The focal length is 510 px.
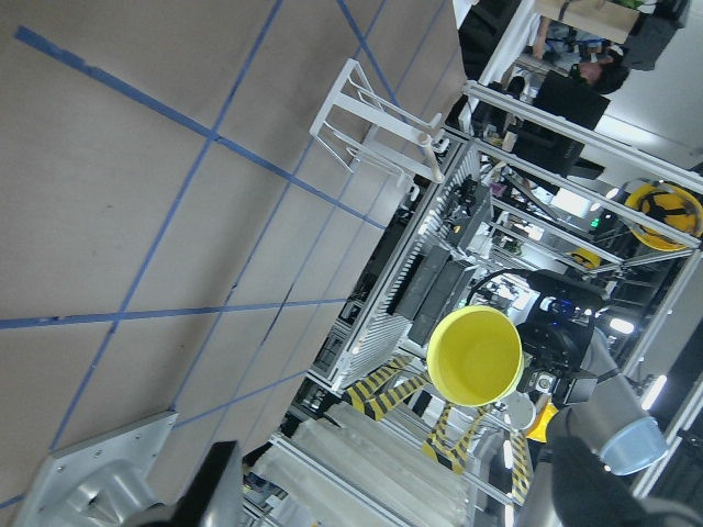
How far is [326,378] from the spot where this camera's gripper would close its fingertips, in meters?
2.007

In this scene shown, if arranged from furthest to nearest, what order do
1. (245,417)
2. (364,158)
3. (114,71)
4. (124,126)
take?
(245,417), (364,158), (124,126), (114,71)

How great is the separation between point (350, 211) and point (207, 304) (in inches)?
18.54

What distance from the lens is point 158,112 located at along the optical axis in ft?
1.631

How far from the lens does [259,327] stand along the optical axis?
1008 mm

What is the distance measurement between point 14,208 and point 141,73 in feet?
0.517

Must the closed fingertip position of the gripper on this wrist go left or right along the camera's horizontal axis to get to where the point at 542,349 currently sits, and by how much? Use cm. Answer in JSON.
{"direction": "right", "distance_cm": 17.4}

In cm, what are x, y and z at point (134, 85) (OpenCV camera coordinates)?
(-19.7, -16.2, 45.6)

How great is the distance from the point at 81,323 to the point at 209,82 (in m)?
0.292

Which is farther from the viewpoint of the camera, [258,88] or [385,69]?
[385,69]

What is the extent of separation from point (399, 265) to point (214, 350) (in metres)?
1.257

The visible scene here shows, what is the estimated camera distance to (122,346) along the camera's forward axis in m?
0.636

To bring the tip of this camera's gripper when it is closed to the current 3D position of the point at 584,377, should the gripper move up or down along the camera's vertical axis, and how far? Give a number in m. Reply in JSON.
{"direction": "down", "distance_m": 0.048}

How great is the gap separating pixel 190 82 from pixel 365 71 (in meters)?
0.413

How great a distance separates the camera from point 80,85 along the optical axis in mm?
409

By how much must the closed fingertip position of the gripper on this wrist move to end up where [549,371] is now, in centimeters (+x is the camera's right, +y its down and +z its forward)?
(17.4, 4.4, 32.8)

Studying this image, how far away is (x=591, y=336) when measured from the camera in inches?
20.67

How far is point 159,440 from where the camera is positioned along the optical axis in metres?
0.836

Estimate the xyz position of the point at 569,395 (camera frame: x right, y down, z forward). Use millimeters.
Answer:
(200, 122, 475)

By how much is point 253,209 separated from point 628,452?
1.898 ft

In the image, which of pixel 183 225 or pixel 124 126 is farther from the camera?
pixel 183 225

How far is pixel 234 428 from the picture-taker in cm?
117.7

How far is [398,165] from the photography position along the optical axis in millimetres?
965

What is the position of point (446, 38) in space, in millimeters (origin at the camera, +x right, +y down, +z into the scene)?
(204, -504, 1131)

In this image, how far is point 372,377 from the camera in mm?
2587

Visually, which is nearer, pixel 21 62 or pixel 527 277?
pixel 21 62

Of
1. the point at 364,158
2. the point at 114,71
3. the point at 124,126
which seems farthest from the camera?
the point at 364,158
